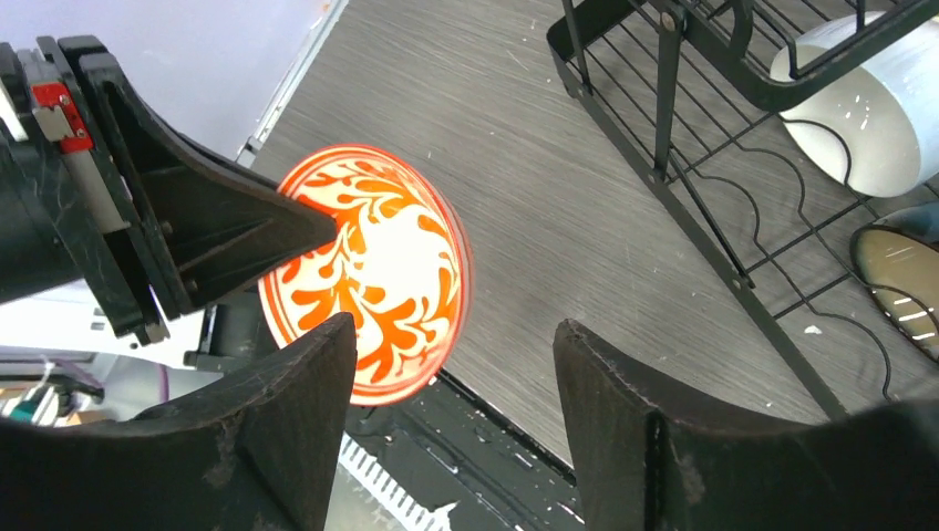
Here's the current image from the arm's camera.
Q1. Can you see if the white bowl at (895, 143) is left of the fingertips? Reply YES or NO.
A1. NO

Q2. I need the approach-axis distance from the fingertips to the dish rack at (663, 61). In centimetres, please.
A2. 12.4cm

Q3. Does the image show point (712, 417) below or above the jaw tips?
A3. Below

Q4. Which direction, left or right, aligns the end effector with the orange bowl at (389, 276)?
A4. Left

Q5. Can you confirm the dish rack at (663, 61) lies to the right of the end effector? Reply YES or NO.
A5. YES

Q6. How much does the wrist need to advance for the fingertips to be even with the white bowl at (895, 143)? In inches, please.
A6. 6.3in

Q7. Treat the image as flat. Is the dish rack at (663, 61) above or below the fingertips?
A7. Above

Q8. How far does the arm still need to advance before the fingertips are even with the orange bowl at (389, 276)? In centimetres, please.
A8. 7.9cm

